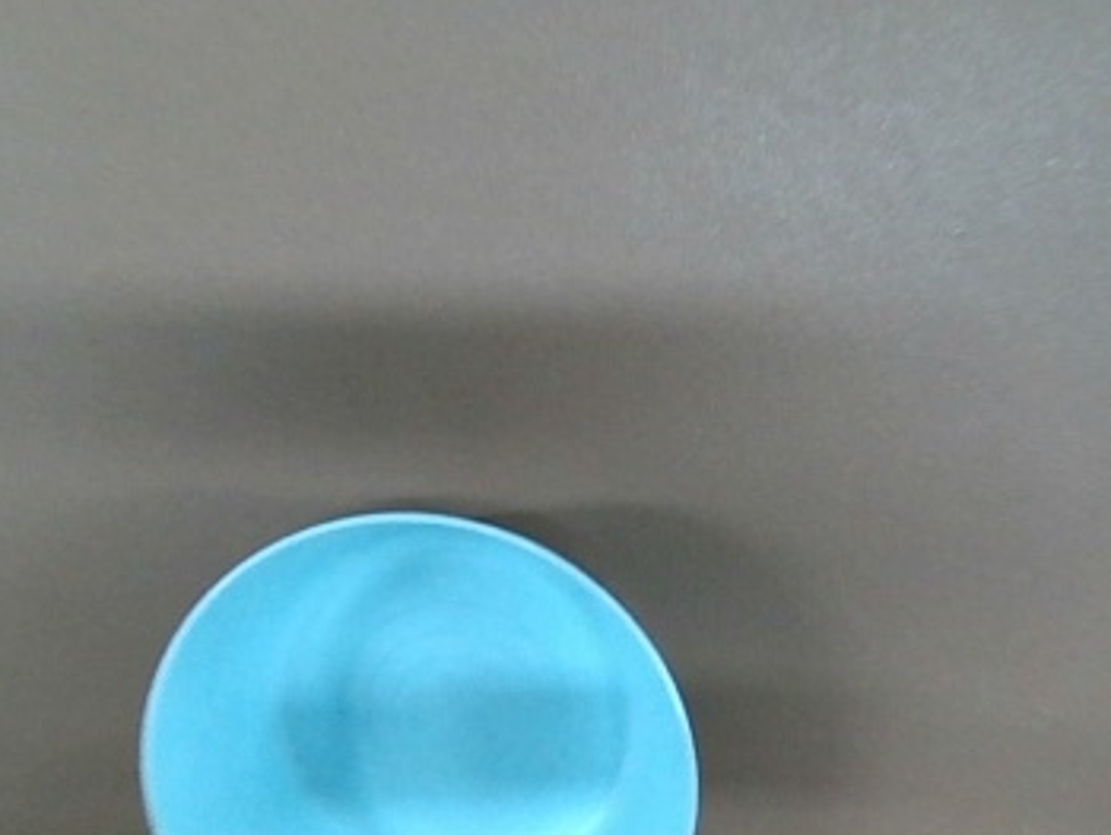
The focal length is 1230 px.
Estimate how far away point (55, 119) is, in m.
0.286
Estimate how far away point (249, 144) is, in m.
0.285
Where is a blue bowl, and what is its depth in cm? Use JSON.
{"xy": [417, 757], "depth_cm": 31.7}
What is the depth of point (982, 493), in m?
0.295
